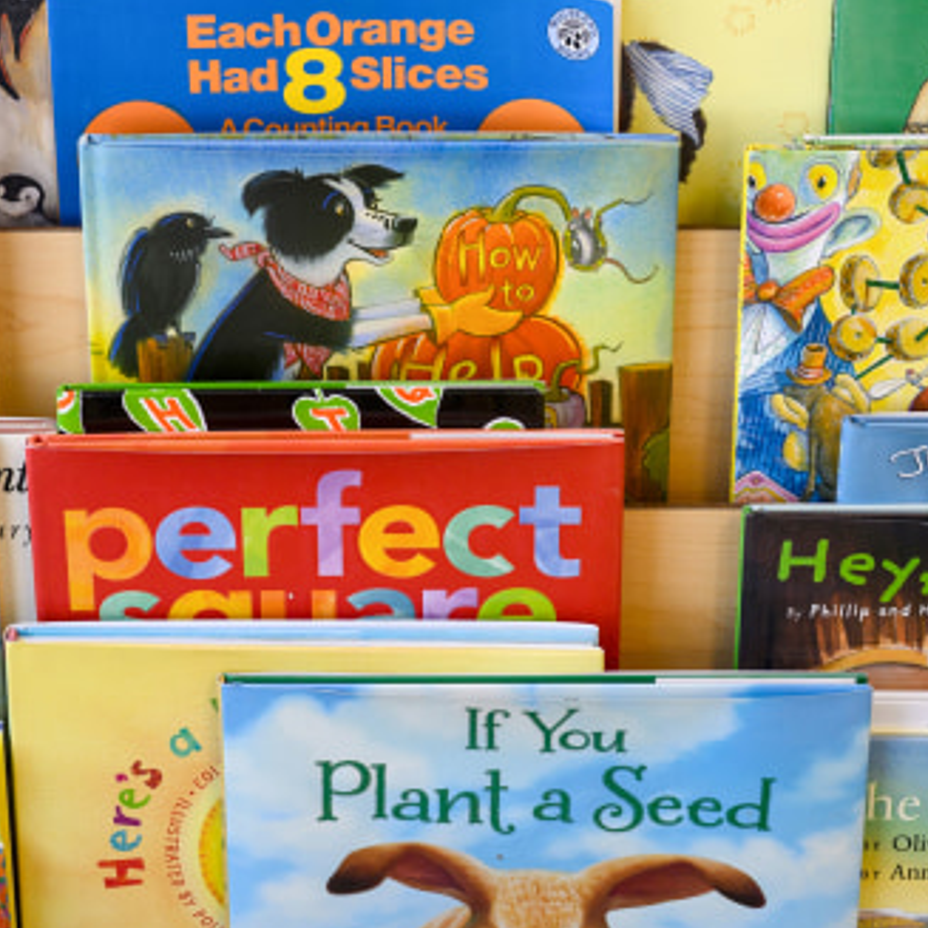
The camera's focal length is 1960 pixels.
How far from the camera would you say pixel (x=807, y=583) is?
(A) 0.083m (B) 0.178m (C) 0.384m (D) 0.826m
D
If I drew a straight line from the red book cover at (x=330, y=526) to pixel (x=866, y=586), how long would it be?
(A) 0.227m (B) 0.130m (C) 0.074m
A
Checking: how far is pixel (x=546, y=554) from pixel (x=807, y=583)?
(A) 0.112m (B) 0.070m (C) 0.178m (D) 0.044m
A
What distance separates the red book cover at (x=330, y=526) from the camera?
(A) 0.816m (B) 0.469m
A
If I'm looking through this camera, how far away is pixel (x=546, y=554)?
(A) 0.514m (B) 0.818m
B
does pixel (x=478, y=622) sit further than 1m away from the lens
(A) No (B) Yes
A
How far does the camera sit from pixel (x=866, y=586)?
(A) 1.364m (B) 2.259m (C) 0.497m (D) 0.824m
D
